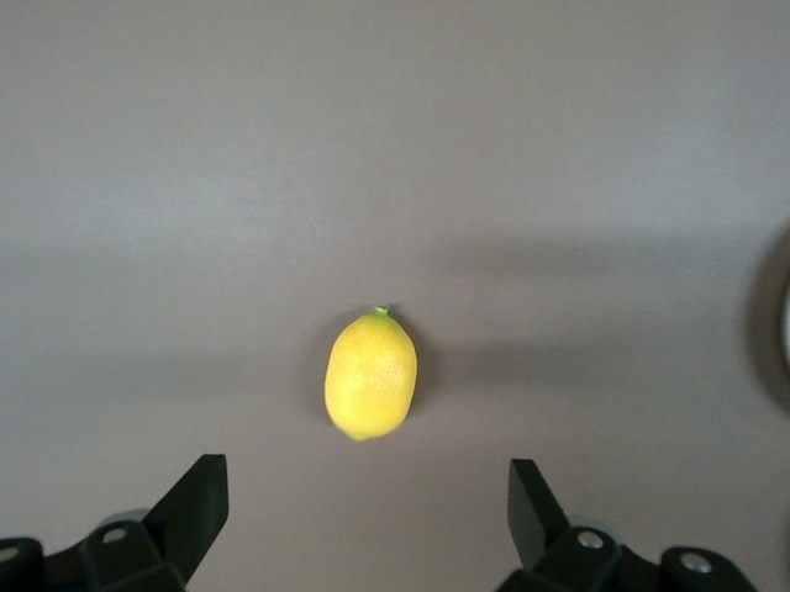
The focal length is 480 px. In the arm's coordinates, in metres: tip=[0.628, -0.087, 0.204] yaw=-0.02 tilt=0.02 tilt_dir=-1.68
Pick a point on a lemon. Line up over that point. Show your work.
Lemon: pixel (370, 375)
Where the gripper would land: (383, 370)
Offset right in the image ≈ -0.009 m
Offset up in the image ≈ -0.002 m
Image right, in the arm's axes = (cos(yaw), sin(yaw)) = (cos(-0.02), sin(-0.02)) = (1.000, -0.020)
Image up, in the arm's axes = (-sin(yaw), cos(yaw)) = (0.020, 1.000)
Move = offset right × image right + offset up × image up = -0.009 × (1.000, -0.020) + (-0.002) × (0.020, 1.000) = (-0.009, -0.002) m
New position = tip + move = (0.628, -0.087) + (-0.009, -0.002) = (0.619, -0.089) m
Length of the move = √((-0.009)² + (-0.002)²) = 0.009 m
Lined up to begin with (within 0.02 m)? 0.009 < 0.02, so yes
